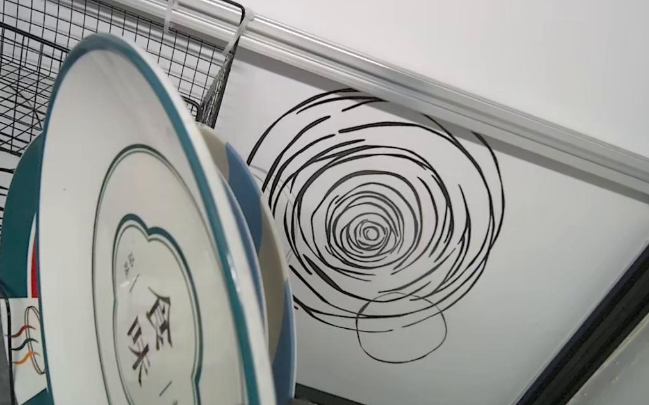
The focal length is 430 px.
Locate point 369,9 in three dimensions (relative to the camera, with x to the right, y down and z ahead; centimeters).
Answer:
(4.1, -17.9, 42.6)

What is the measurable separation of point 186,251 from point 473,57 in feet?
1.307

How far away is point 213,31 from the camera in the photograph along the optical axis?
1.285 ft

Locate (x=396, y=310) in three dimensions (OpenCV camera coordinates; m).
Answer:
(0.089, 0.134, 0.601)

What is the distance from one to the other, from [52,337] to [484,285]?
51.0cm

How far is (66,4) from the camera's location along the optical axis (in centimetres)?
38.5

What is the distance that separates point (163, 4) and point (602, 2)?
1.360ft

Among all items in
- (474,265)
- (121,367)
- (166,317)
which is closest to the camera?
(166,317)

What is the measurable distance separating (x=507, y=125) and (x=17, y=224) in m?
0.436

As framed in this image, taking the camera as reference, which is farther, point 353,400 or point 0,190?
point 353,400

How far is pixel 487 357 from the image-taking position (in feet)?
2.089

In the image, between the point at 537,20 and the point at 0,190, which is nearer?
the point at 537,20

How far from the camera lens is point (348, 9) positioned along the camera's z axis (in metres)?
0.424

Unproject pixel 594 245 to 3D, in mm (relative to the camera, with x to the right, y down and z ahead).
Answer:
(311, 45, 559)

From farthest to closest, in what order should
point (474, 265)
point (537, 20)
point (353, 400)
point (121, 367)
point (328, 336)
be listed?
point (353, 400) > point (328, 336) > point (474, 265) > point (537, 20) > point (121, 367)

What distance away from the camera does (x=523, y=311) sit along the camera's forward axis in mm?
603

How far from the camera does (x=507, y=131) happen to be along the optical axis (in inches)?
18.19

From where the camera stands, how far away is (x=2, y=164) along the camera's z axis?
0.493 m

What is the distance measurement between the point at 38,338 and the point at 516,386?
0.639 metres

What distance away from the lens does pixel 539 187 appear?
52.5cm

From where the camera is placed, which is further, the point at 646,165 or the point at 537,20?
the point at 646,165

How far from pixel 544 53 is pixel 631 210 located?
8.27 inches

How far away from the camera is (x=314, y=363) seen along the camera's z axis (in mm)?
632
